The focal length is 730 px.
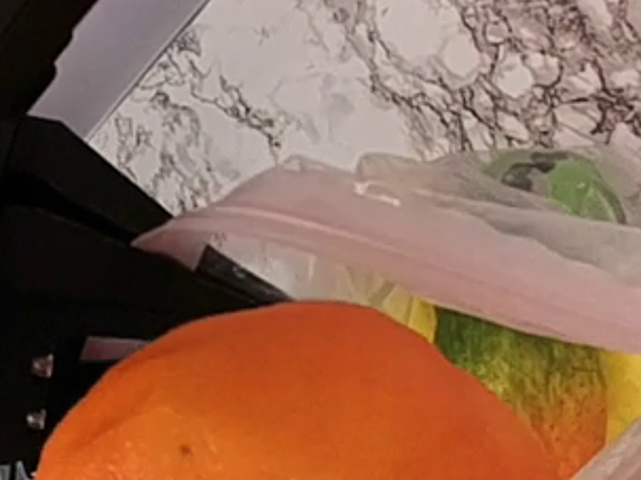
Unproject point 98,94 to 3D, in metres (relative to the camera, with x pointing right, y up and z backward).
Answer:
(-0.215, 0.142, -0.678)

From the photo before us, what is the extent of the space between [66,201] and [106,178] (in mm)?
11

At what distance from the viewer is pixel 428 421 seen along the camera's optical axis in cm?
7.7

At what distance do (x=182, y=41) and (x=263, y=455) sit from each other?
1.934 feet

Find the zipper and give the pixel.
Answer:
(504, 271)

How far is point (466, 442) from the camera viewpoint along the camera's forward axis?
7.7cm

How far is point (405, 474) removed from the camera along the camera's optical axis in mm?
72

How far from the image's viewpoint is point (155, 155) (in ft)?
1.90

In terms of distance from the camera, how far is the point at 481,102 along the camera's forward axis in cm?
43.0

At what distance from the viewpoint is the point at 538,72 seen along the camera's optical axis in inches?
16.32

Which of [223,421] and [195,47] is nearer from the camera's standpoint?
[223,421]

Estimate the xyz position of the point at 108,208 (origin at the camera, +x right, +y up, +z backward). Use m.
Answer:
(-0.041, 0.006, -0.137)

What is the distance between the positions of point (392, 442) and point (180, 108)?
0.54 metres

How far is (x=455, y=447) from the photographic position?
0.250 feet

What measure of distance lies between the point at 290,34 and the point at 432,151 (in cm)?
17.0

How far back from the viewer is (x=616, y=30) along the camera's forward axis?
1.291 ft

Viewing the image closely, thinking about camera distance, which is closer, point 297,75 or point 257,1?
point 297,75
